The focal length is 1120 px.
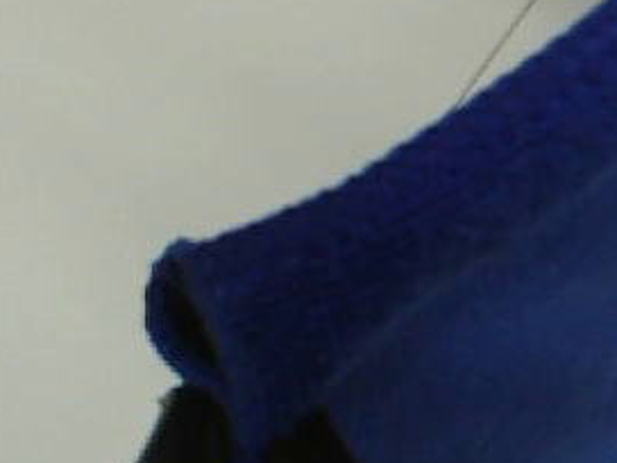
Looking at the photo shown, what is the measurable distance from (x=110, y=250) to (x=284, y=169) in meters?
0.12

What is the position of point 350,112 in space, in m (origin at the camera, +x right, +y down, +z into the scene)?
(0.024, -0.067, 0.630)

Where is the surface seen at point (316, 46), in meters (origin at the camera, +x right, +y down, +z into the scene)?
(0.005, -0.109, 0.655)

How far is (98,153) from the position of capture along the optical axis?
68.3 centimetres

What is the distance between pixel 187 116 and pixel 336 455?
0.58 meters

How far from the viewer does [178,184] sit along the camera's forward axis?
654mm

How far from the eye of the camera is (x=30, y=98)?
0.72 metres

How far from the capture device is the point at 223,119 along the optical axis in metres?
0.66

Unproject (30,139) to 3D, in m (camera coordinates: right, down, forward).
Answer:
(-0.178, -0.059, 0.707)

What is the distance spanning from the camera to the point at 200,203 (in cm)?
64.5

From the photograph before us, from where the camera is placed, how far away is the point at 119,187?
668mm

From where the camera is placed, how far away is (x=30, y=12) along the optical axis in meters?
0.75

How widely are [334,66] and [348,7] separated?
0.128 ft

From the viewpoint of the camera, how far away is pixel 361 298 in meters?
0.11

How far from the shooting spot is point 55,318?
64.9 centimetres
